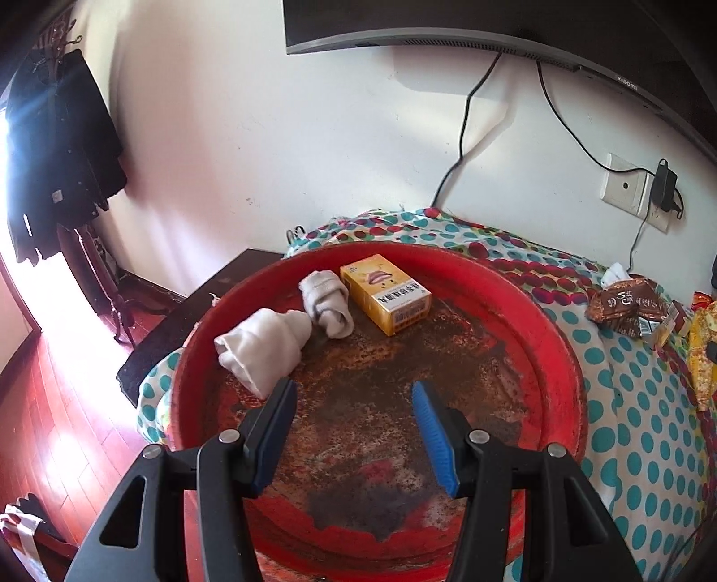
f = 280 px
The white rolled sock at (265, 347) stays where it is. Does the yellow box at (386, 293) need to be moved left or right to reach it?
Left.
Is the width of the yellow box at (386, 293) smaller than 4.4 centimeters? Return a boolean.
False
